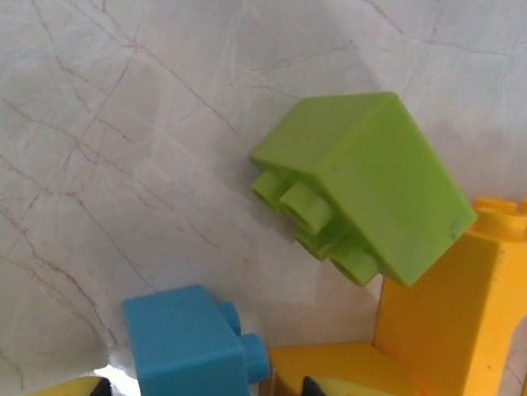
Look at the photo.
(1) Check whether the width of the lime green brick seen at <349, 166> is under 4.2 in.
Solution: Yes
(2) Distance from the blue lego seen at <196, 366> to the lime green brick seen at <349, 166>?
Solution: ~1.7 in
